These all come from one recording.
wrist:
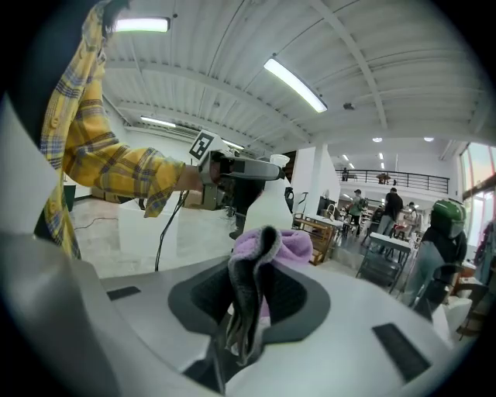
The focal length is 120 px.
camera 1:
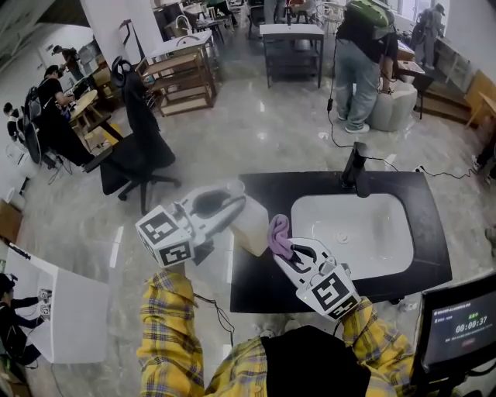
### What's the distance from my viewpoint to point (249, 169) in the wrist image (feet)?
0.6

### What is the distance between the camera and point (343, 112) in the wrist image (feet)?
5.1

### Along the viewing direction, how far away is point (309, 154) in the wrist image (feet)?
10.8

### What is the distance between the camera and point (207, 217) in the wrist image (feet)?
10.4

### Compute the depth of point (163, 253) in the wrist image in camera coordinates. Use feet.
3.9

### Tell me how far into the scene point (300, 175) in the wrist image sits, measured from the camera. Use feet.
11.0

